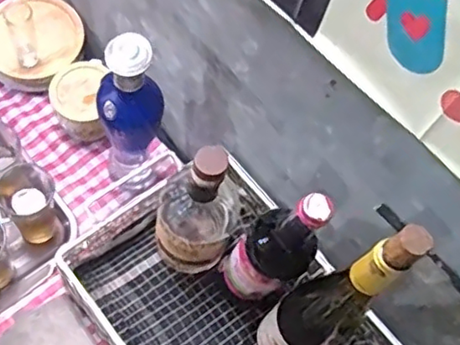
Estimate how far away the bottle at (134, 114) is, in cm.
74.6
